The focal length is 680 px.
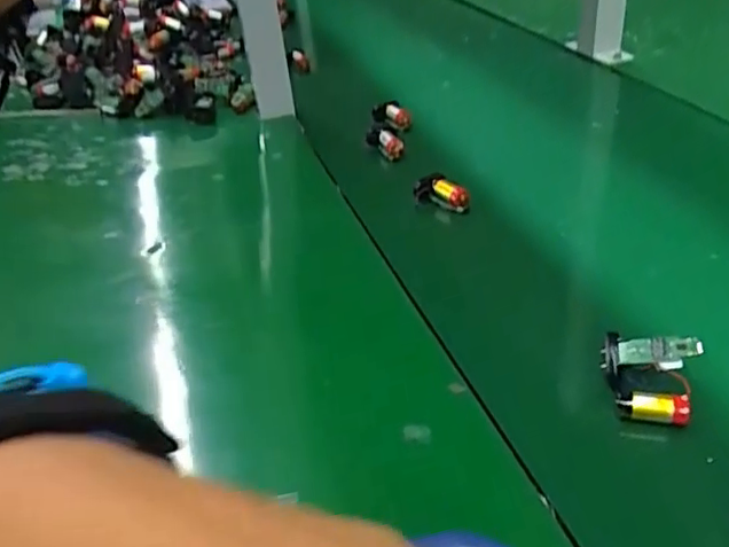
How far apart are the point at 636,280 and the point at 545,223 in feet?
0.482

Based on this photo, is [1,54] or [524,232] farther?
[1,54]

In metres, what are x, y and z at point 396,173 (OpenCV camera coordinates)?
(0.032, -0.102, 0.696)

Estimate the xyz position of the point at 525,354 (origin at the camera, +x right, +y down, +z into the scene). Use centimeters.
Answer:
(20.3, 10.2, 85.3)

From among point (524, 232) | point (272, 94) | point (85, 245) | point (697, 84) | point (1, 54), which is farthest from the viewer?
point (1, 54)

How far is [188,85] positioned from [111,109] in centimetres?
10.4

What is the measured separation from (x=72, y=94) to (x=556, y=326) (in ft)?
2.214

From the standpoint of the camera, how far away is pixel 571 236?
798 mm

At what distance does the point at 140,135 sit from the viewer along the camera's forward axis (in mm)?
783

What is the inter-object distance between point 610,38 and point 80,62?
686mm

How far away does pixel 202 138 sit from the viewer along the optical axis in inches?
30.81

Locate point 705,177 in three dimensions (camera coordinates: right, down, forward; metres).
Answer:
(0.384, -0.108, 0.762)

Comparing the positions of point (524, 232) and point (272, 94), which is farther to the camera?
point (272, 94)

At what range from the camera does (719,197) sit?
76.4 cm

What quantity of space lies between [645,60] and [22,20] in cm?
105.7

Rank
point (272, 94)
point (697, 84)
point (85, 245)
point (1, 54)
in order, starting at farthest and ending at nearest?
point (1, 54)
point (272, 94)
point (697, 84)
point (85, 245)

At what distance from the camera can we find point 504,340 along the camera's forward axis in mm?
843

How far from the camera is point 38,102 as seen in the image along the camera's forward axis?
0.863 metres

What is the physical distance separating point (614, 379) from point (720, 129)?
47.8 centimetres

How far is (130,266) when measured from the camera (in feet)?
1.808

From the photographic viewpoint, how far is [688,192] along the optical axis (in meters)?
0.772

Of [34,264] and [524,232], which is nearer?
[34,264]

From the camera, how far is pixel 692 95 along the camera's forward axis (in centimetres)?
92.3
